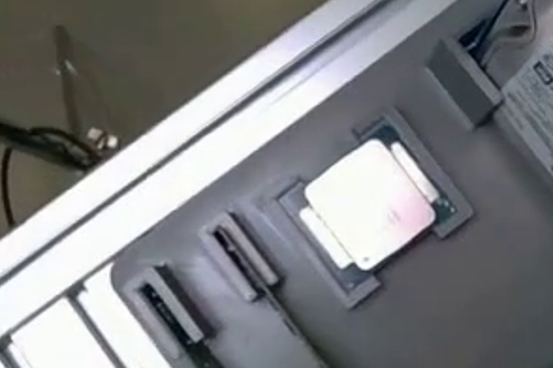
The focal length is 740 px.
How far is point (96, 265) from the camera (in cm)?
31.8
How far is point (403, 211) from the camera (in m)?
0.291
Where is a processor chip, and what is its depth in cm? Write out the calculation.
Location: (365, 199)
Edge pixels: (336, 163), (400, 249)
Size in the image = √((400 − 336)² + (249 − 163)²) = 107 px
Physical size ≈ 4.2 cm
Depth = focal length × physical size ÷ size in the image = 740 × 4.2 ÷ 107 = 29.0 cm
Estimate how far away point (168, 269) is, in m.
0.305
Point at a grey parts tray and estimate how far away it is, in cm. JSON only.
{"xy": [444, 350], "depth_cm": 29.9}
